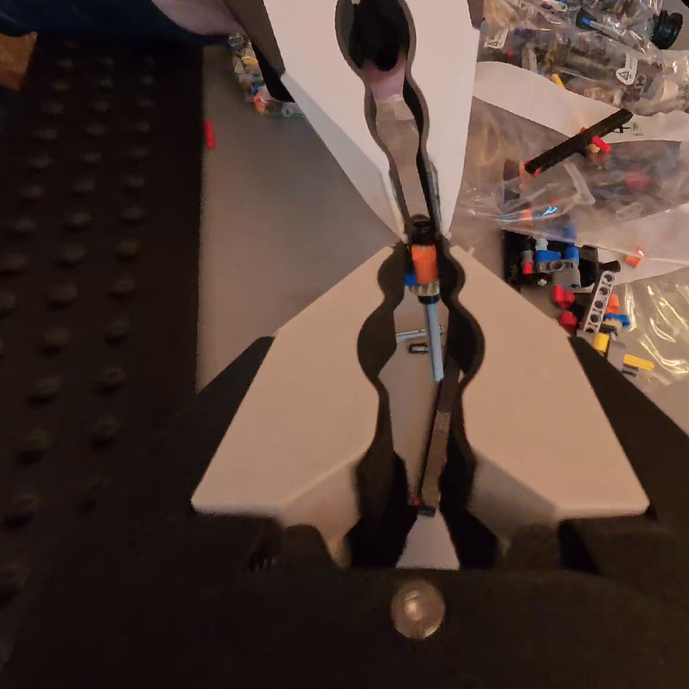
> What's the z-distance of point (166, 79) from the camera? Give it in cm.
29.5 centimeters.
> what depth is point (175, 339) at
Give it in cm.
22.0 centimeters.
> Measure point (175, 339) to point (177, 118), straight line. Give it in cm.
15.0 centimeters.
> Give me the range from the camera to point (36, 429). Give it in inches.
7.8 inches.
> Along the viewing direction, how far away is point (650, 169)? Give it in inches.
10.2 inches.
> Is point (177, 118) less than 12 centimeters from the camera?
No.
